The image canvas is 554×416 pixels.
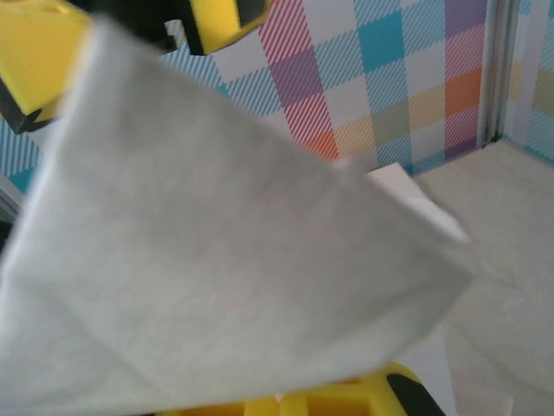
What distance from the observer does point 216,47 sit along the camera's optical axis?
0.626ft

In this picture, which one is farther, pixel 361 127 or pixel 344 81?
pixel 361 127

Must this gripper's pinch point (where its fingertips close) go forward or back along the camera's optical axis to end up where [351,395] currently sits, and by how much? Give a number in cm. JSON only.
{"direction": "back", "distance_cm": 3.4}

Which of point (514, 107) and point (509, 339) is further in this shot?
point (514, 107)

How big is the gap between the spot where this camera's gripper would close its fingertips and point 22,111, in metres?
0.12

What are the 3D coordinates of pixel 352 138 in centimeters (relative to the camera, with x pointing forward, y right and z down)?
(74.3, 17.4, -15.5)

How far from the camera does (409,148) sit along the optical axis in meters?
0.80

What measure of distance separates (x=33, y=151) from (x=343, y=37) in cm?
58.8

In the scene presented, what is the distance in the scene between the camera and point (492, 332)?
48.5 centimetres

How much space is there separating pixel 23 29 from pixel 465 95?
33.50 inches

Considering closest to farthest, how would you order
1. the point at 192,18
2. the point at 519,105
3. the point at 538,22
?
the point at 192,18
the point at 538,22
the point at 519,105

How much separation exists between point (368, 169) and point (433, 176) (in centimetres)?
14.2

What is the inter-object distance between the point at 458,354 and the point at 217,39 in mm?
510

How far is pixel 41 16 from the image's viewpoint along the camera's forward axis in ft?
0.33

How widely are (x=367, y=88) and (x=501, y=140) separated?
36.9 centimetres

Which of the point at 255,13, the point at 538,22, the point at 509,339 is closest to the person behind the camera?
the point at 255,13

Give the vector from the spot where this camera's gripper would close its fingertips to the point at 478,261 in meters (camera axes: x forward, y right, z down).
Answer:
(0.479, 0.347, 0.053)

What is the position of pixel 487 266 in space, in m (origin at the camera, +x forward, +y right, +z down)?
(0.559, 0.356, 0.095)

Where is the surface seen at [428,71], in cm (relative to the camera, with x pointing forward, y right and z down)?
(69.7, 32.0, -28.4)

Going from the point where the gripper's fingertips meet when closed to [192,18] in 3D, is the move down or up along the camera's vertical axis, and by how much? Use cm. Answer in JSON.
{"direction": "up", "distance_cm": 14.2}

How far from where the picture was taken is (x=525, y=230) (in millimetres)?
585

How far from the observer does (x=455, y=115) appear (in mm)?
781

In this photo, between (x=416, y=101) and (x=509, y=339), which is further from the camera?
(x=416, y=101)

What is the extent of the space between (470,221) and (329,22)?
0.45 m

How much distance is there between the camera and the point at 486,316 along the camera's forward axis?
1.647ft

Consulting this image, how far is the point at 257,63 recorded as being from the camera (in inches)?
23.62

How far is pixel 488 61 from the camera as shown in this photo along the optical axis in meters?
0.71
